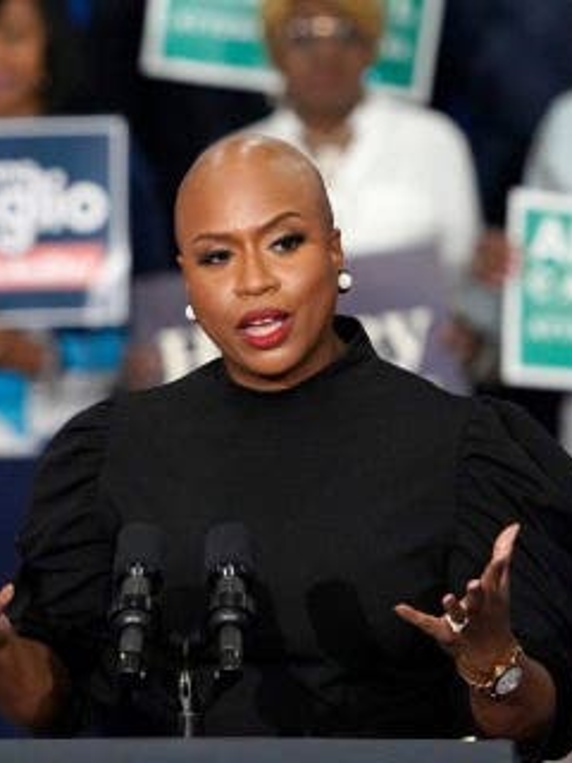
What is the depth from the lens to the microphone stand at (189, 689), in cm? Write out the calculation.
Edges: (185, 639), (189, 738)
Physical span across the view ≈ 11.7 cm
Span in pixels = √((189 - 185)² + (738 - 639)²) = 99 px
Focal length ≈ 6550 px
Depth = focal length × physical span / span in pixels = 6550 × 11.7 / 99 = 774.1 cm
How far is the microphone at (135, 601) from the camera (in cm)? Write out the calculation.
Edges: (140, 522), (129, 680)
Physical span across the view ≈ 18.1 cm
Span in pixels = √((140 - 129)² + (680 - 522)²) = 158 px
Depth = focal length × physical span / span in pixels = 6550 × 18.1 / 158 = 750.3 cm
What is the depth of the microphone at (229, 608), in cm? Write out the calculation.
Edges: (226, 522), (232, 675)
Physical span across the view ≈ 17.4 cm
Span in pixels = √((232 - 226)² + (675 - 522)²) = 153 px
Depth = focal length × physical span / span in pixels = 6550 × 17.4 / 153 = 744.9 cm
